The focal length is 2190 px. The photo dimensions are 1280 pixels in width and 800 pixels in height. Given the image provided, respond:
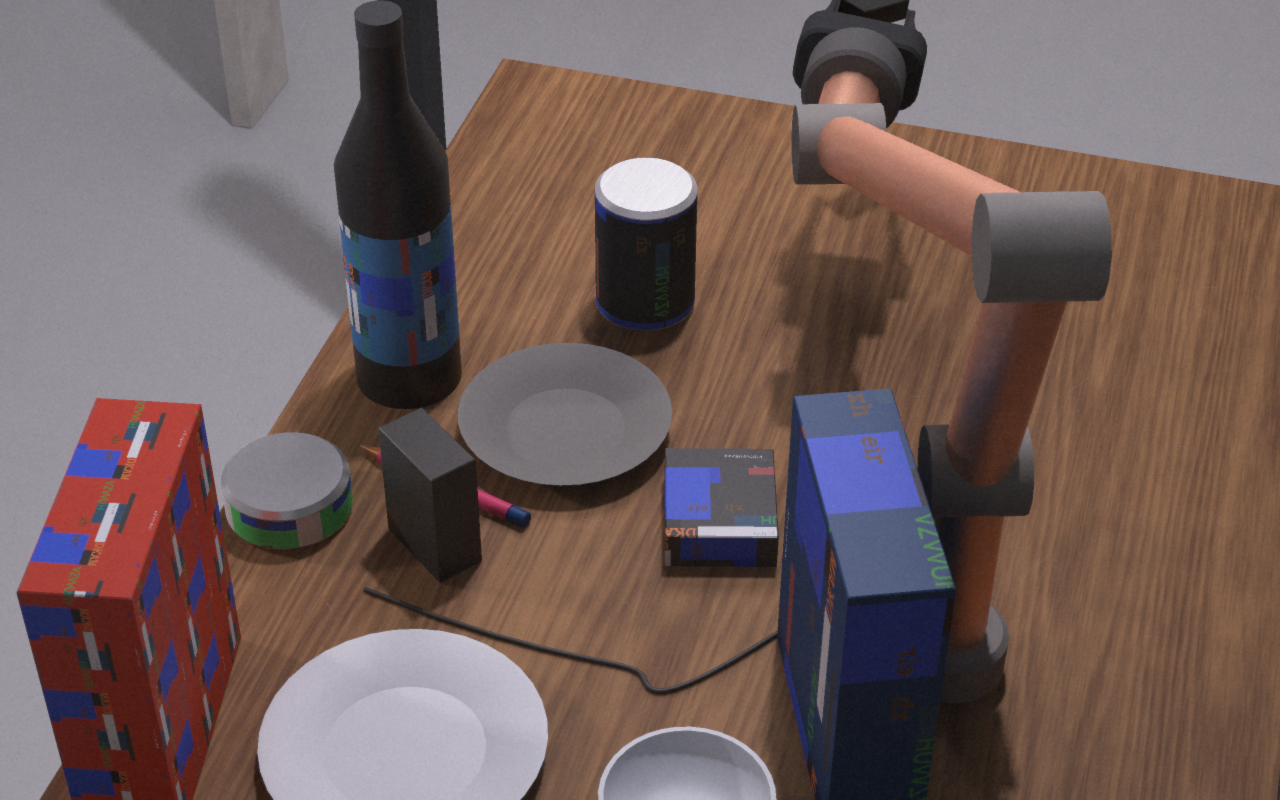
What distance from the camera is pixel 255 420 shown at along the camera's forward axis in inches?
114.28

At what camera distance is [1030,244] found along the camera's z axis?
1.047 meters

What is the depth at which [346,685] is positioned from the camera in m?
1.346

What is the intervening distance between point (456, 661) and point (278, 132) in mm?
2177

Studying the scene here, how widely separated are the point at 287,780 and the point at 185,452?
20.8 centimetres

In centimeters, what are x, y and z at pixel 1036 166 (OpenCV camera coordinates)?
(32.2, -19.0, 177.9)

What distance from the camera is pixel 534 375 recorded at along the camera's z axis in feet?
5.134

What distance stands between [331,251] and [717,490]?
5.975ft

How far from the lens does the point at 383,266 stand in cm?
146.9

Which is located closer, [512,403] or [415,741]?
[415,741]

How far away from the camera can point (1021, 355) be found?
1120 millimetres

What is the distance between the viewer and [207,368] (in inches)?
117.40

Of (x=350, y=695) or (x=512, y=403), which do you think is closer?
(x=350, y=695)

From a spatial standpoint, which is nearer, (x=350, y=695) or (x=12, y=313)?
(x=350, y=695)

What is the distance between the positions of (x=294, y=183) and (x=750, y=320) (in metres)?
1.802

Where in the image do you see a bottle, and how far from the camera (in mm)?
(396,229), 1448 mm

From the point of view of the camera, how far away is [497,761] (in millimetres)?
1303

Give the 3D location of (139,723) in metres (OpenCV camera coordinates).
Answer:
(-0.276, 0.178, 1.207)
